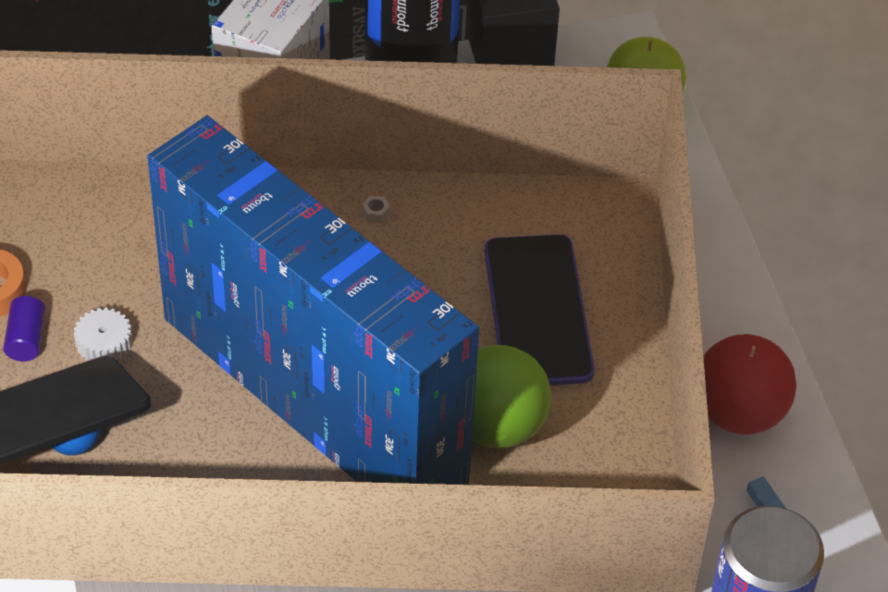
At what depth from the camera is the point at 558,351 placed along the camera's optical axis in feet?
5.612

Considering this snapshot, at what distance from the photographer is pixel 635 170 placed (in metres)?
1.830

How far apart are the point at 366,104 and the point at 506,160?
127 mm

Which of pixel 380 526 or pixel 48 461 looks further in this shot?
pixel 48 461

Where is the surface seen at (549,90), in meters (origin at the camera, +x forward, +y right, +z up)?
(1.759, 0.082, 0.160)

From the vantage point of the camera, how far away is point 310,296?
4.996 ft

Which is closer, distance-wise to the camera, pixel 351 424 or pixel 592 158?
pixel 351 424

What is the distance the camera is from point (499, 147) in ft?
5.939

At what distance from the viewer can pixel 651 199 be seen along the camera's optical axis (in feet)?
5.975

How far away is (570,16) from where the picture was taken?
3213 millimetres

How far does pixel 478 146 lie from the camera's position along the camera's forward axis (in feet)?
5.937

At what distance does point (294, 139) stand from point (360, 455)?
31.5 cm

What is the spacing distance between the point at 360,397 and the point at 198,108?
13.41 inches

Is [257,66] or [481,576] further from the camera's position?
[257,66]

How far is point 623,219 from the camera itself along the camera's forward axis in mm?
1807

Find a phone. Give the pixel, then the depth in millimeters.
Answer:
[540, 303], 1739 millimeters

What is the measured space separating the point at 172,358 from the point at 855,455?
1263 mm

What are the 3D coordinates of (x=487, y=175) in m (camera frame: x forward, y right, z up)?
(1.832, 0.035, 0.098)
